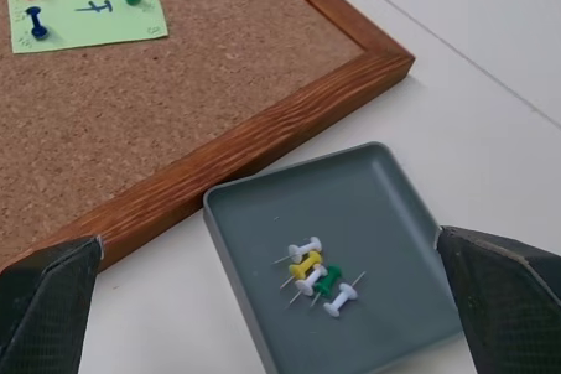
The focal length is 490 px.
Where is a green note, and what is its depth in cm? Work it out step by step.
Position in the image: (86, 11)
Edges: (10, 18), (160, 5)
Span in pixels = √((160 − 10)² + (18 − 5)²) = 151 px
Physical span ≈ 7.4 cm
Distance = focal length × physical span ÷ span in pixels = 490 × 7.4 ÷ 151 = 24.0 cm
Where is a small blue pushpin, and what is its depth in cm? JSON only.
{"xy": [39, 30], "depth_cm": 23.0}
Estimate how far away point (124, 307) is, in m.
0.173
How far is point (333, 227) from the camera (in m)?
0.198
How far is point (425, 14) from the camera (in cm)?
26.9
